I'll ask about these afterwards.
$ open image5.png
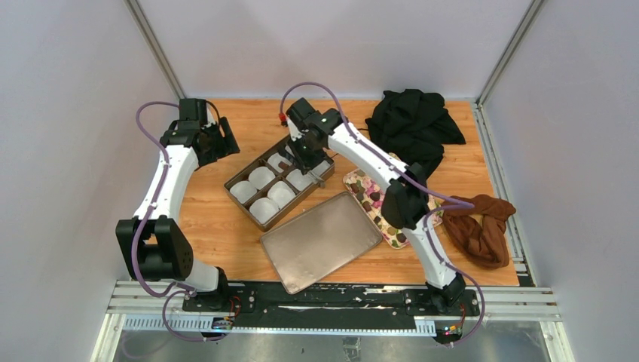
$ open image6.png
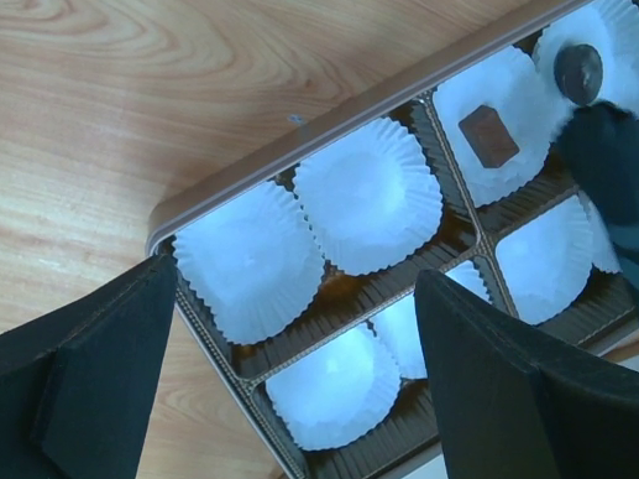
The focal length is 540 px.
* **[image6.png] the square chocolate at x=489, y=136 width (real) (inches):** 0.9
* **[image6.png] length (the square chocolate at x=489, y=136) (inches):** 1.4
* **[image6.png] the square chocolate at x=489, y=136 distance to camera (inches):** 12.5
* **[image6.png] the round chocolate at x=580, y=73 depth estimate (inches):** 12.4
